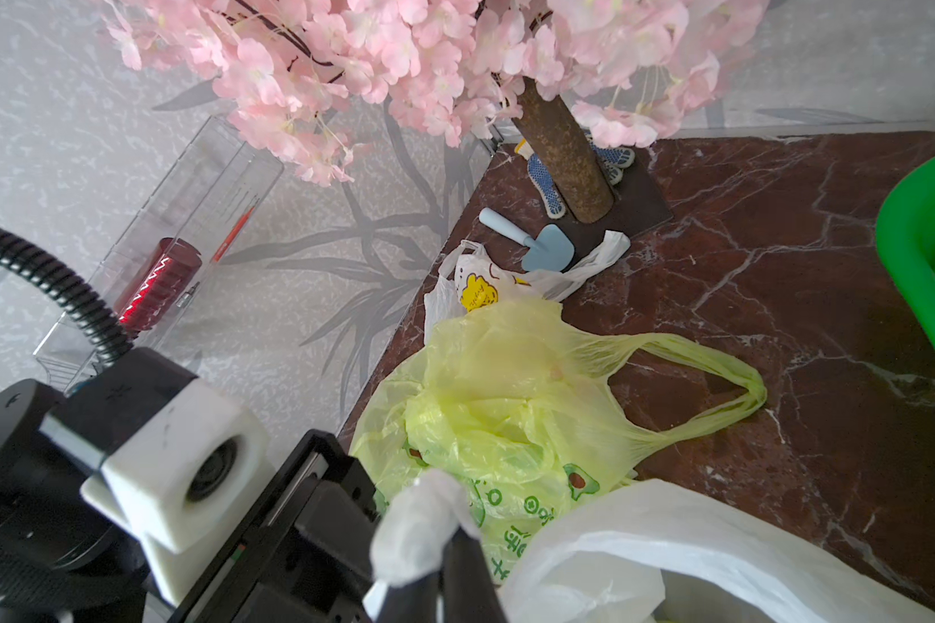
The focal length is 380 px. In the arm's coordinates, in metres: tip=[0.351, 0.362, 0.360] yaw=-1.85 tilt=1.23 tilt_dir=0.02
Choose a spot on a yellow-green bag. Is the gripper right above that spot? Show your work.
Yellow-green bag: at (500, 408)
Going straight down, the gripper lands at: (600, 546)
Offset right in the picture ≈ -0.141 m
Offset up in the picture ≈ 0.142 m
Picture right, in the arm's axes = (cos(yaw), sin(yaw)) = (cos(-1.85), sin(-1.85)) = (-0.276, -0.961)
Picture up, in the arm's axes = (-sin(yaw), cos(yaw)) = (0.961, -0.276)
Move = offset right × picture right + offset up × picture up = -0.141 × (-0.276, -0.961) + 0.142 × (0.961, -0.276) = (0.175, 0.096) m
Goal = tip + move = (0.351, 0.362) + (0.175, 0.096) = (0.526, 0.458) m
Distance to move = √(0.175² + 0.096²) = 0.200 m
Lined up (within 0.02 m)? 0.200 ≥ 0.02, so no
